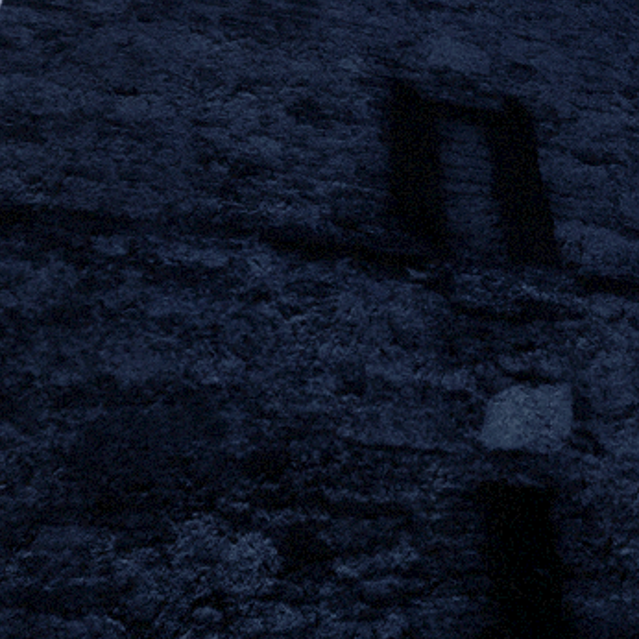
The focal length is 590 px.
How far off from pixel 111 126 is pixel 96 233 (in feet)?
1.48

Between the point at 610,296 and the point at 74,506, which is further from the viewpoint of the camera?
the point at 610,296

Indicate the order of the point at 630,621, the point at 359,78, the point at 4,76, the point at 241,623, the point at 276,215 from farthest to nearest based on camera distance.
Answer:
the point at 359,78, the point at 4,76, the point at 276,215, the point at 630,621, the point at 241,623

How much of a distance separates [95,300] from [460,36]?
198 cm

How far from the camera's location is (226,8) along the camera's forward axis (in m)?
2.56

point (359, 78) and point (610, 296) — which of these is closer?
point (610, 296)

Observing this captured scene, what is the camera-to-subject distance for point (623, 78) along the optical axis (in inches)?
109

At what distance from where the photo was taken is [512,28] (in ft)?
9.25

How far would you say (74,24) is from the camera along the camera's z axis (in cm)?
237

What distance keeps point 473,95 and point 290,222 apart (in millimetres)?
1074

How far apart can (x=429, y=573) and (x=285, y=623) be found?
0.40 meters

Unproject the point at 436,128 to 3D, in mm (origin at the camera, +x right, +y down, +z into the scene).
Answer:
(472, -736, 2391)

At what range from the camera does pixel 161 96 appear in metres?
2.25

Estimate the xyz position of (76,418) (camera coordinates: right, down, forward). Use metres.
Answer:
(-0.63, 0.27, 1.60)

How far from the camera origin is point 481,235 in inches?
84.0

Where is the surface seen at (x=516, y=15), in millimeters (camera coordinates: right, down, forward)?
(937, -1405, 2878)

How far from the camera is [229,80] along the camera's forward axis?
7.71 feet

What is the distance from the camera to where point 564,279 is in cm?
208

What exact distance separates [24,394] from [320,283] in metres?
0.89

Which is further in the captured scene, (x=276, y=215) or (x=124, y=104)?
(x=124, y=104)

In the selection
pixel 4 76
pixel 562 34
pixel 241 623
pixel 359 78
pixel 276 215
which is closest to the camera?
pixel 241 623

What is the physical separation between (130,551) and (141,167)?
4.06 feet

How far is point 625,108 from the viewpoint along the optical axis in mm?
2652
